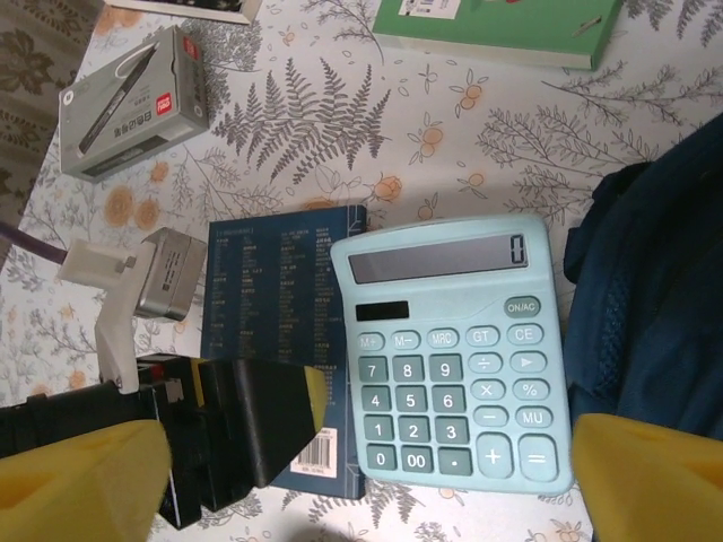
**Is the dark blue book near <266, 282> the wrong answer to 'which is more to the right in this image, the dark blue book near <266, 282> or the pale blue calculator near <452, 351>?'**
yes

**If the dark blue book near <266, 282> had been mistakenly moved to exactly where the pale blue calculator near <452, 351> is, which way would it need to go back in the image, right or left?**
left

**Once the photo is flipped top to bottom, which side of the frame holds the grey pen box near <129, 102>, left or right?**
left

